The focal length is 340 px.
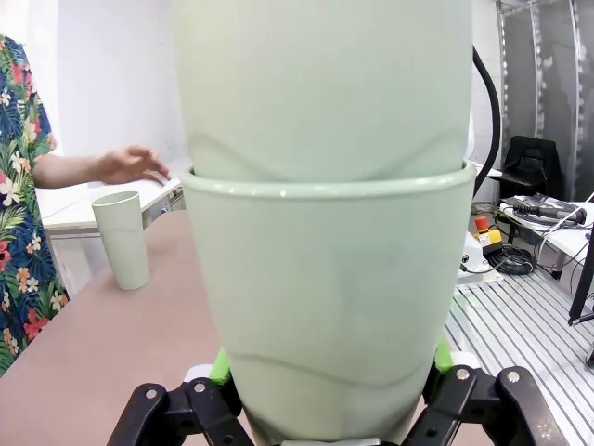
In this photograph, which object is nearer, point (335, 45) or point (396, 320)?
point (335, 45)

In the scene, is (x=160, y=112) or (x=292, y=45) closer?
(x=292, y=45)

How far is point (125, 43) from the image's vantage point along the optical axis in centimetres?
216.8

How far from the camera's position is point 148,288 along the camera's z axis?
549mm

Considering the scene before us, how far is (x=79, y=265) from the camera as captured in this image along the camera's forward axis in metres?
1.71

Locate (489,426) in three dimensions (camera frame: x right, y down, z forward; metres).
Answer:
(0.062, 0.064, 0.083)

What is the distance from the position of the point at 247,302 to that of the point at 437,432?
0.189ft

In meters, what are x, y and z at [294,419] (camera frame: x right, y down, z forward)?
(-0.001, 0.055, 0.087)

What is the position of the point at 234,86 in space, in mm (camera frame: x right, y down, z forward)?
(-12, -26, 57)

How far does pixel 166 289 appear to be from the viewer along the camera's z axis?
54.6 centimetres

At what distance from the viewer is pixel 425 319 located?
0.252ft

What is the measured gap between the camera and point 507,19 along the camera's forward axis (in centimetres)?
264.8

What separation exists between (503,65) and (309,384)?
161.90 inches

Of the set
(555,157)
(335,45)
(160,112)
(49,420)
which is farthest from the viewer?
(160,112)

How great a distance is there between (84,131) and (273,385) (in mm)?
2249

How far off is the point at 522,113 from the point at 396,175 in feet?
12.45

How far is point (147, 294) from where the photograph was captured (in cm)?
53.3

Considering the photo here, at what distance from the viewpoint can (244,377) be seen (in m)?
0.09

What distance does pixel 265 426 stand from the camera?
0.310ft

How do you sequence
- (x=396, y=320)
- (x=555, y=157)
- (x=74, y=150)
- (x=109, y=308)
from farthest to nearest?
1. (x=555, y=157)
2. (x=74, y=150)
3. (x=109, y=308)
4. (x=396, y=320)

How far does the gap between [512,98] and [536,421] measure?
3916mm

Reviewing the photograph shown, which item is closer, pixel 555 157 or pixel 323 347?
pixel 323 347

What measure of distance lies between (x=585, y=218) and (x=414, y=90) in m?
1.19
